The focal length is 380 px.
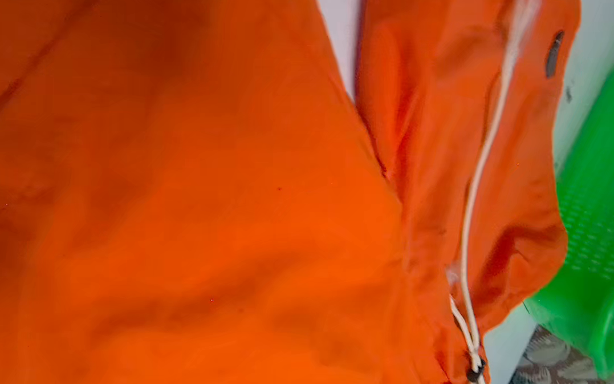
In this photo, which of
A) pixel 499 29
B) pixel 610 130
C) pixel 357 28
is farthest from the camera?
pixel 610 130

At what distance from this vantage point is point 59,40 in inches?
4.42

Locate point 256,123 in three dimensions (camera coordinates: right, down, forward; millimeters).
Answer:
(-24, -28, 170)

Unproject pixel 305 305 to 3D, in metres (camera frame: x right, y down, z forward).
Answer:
(-0.003, 0.061, 0.223)

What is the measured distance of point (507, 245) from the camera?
455mm

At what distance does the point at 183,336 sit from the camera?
0.168 metres

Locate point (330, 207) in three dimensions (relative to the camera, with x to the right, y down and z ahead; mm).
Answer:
(11, 8, 218)

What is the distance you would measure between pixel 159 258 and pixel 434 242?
22.4cm

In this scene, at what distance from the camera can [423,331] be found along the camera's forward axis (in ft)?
1.100

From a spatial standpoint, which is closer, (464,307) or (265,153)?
(265,153)

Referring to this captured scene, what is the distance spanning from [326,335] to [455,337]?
0.591 ft

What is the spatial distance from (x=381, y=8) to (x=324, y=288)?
0.141 m

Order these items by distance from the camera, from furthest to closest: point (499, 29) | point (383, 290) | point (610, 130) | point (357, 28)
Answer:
point (610, 130)
point (499, 29)
point (383, 290)
point (357, 28)

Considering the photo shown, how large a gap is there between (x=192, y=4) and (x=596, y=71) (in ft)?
1.852

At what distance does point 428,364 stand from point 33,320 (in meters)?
0.331

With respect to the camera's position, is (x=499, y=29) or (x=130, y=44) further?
(x=499, y=29)

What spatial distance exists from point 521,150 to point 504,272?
0.115m

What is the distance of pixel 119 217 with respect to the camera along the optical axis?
0.445ft

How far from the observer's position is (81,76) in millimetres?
118

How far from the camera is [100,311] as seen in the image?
0.137 metres

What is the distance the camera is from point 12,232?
112mm

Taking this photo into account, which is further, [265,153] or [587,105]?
[587,105]

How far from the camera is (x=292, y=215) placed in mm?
200
